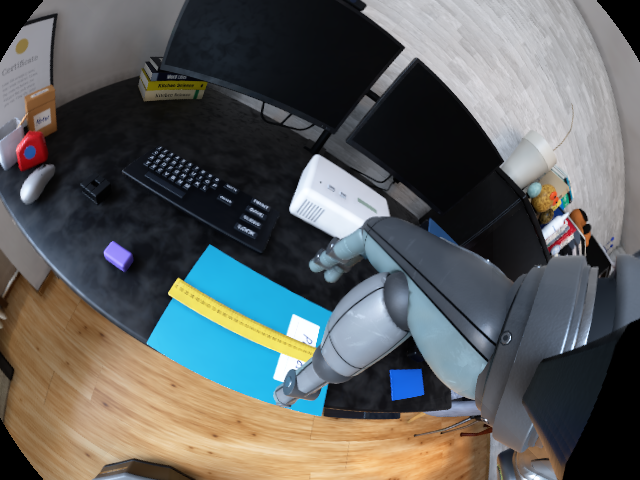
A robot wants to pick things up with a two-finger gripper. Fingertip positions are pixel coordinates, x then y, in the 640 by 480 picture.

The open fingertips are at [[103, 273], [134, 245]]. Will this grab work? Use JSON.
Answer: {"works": true}

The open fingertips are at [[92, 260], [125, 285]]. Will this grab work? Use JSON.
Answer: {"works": false, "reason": "misses"}

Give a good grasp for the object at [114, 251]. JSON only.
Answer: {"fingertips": [[111, 271], [128, 247]]}

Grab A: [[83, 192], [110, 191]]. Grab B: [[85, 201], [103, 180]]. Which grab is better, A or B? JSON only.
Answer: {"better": "B", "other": "too_narrow"}

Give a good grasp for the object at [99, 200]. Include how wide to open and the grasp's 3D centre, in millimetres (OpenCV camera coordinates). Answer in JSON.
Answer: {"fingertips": [[80, 199], [113, 185]], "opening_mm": 81, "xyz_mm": [-434, -93, 264]}

